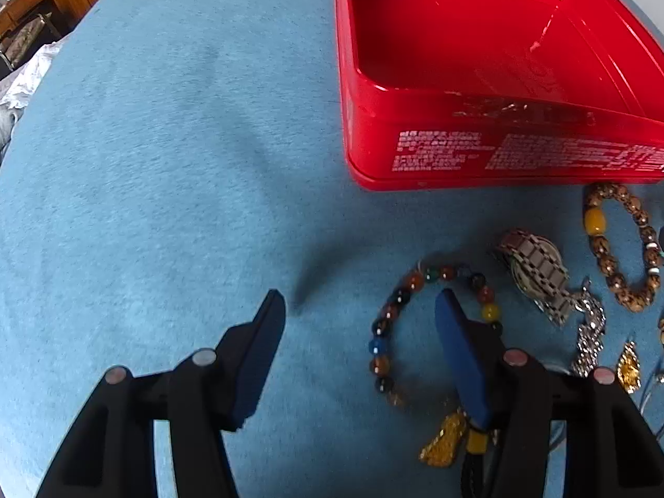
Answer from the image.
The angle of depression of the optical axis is 73 degrees.
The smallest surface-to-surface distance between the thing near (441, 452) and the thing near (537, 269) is 0.06 meters.
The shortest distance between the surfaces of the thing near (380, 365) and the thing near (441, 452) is 0.02 meters.
